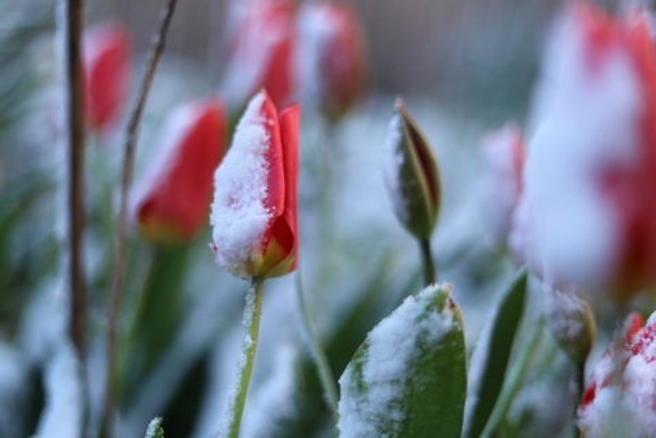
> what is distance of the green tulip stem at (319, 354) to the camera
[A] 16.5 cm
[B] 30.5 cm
[B]
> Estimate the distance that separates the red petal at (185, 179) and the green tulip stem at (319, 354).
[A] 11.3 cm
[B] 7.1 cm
[A]
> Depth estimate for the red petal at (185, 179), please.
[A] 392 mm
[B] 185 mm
[A]
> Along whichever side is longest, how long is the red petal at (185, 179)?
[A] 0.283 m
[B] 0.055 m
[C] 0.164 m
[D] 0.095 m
[B]
